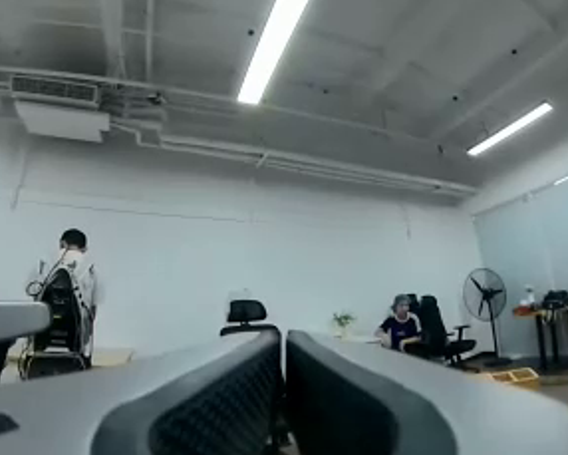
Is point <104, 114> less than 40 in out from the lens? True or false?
false
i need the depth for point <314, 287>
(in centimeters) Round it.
around 351 cm
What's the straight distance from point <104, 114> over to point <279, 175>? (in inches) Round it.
around 84 in
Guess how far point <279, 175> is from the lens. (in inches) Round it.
around 148 in
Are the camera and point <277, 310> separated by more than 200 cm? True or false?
true
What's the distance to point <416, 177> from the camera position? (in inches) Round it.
around 152 in
